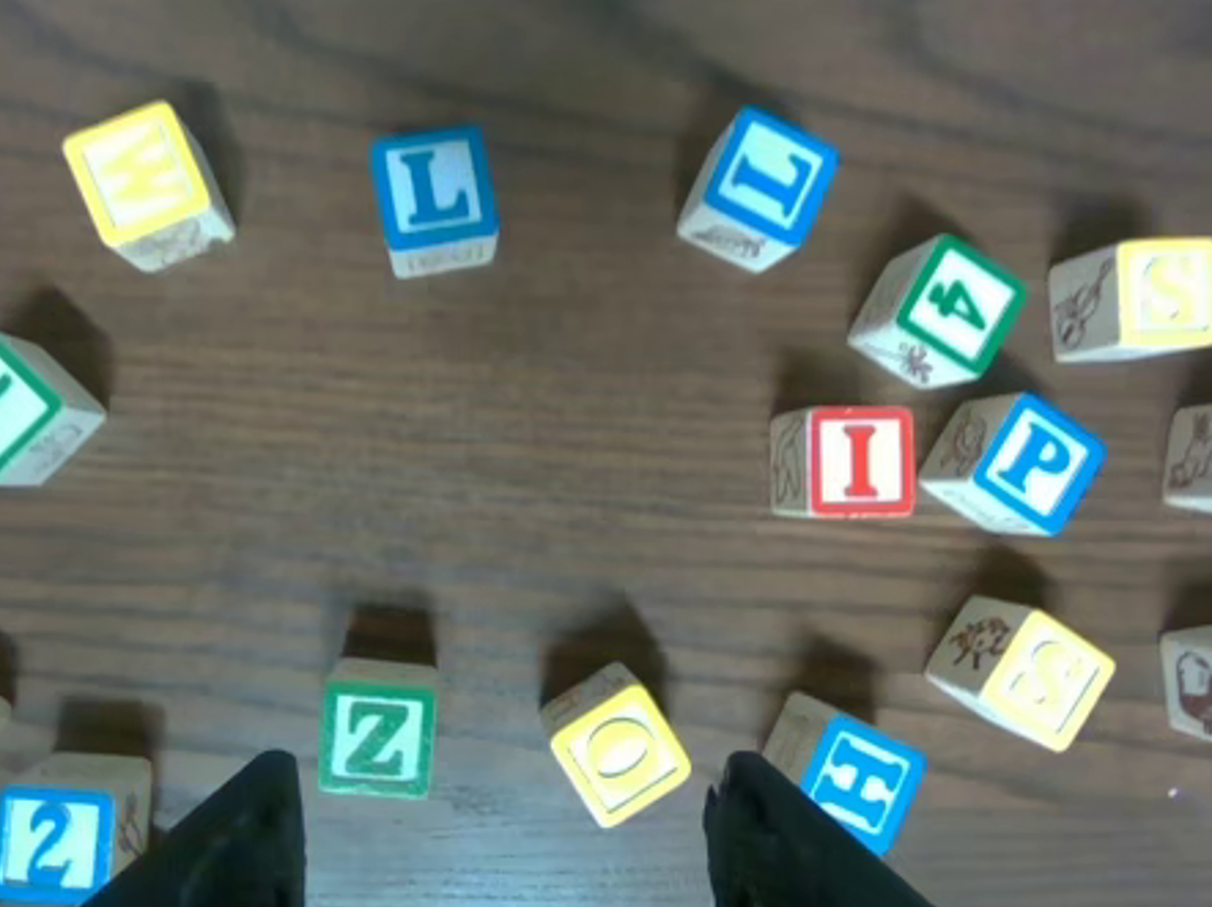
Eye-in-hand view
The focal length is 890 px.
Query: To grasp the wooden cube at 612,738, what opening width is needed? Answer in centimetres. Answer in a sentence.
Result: The real width of the wooden cube at 612,738 is roughly 3.0 centimetres.
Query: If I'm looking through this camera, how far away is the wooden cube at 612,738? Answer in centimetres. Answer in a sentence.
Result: Along the camera's viewing axis, the wooden cube at 612,738 is 23.8 centimetres out.
